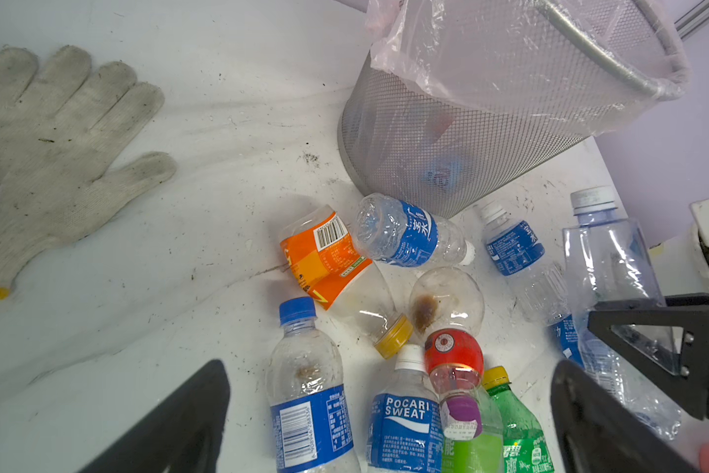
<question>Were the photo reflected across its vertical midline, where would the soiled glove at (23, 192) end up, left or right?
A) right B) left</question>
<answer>A) right</answer>
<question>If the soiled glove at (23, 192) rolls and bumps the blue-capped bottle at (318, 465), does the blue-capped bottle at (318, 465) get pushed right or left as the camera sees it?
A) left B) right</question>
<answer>B) right</answer>
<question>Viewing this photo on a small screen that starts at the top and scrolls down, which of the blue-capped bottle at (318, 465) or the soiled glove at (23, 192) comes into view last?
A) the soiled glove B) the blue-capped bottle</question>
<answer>B) the blue-capped bottle</answer>
